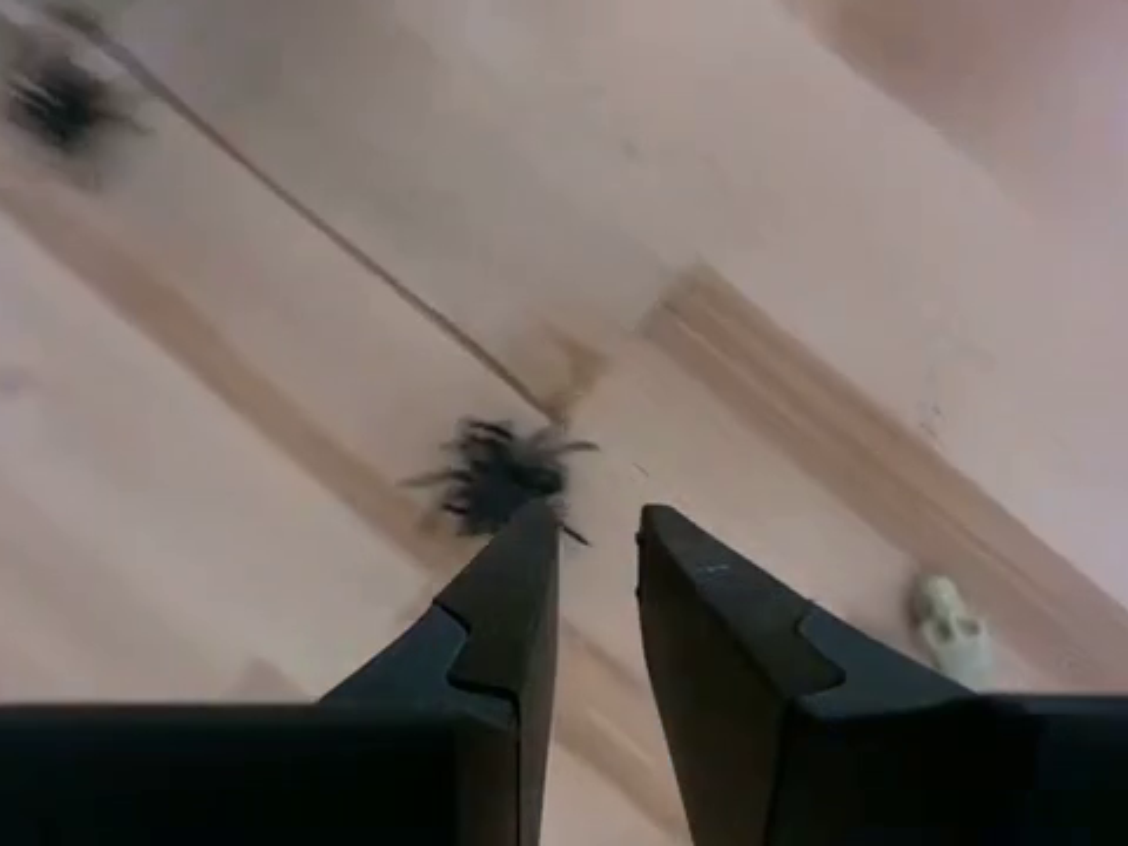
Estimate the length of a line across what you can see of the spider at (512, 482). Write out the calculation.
Real size ≈ 2.8 cm
Opposite edges: (441, 448), (562, 506)
Apparent size = √((562 − 441)² + (506 − 448)²) = 134 px
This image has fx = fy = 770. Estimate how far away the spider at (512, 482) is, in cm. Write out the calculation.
Distance from the camera = focal length × real size / apparent size = 770 × 2.8 / 134 = 16.1 cm
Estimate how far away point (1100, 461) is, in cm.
14.2
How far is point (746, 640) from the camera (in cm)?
6.8
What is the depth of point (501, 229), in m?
0.154
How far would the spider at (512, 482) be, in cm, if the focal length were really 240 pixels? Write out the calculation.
Distance from the camera = focal length × real size / apparent size = 240 × 2.8 / 134 = 5.0 cm
